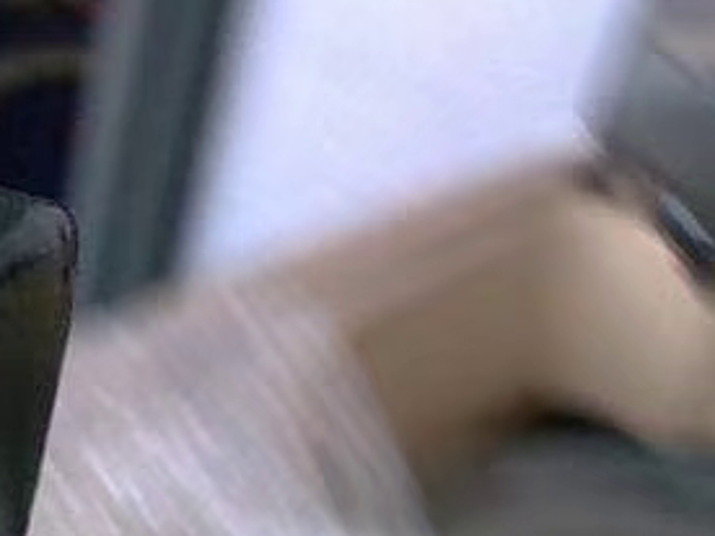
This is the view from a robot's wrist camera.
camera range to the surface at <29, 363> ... 8.7cm.
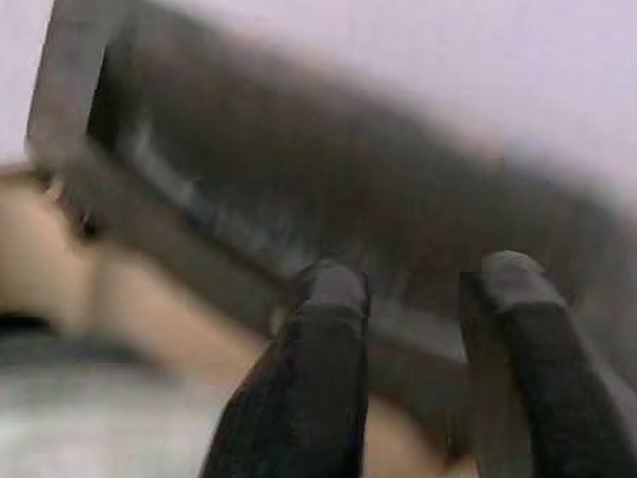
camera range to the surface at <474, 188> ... 26.6cm.
